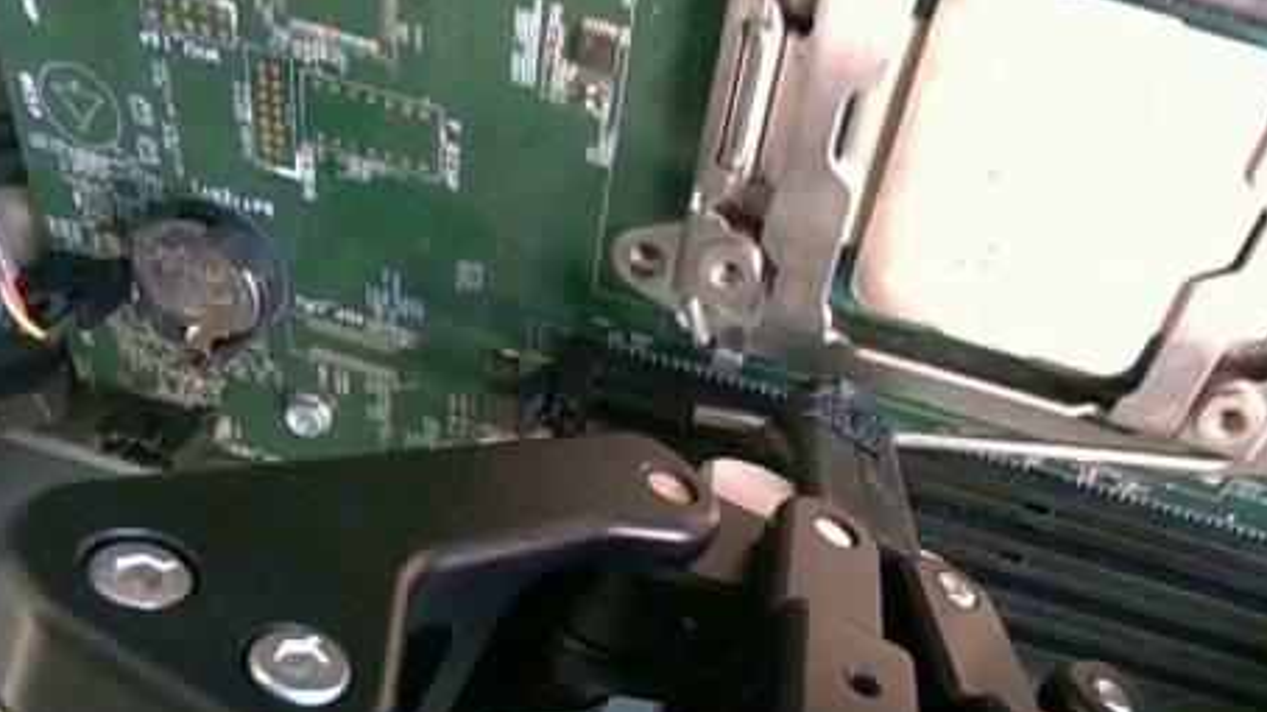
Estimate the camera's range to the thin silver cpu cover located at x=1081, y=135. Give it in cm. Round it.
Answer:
12 cm or so.
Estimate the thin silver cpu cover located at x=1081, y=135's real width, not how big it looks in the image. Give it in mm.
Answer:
43 mm, roughly.
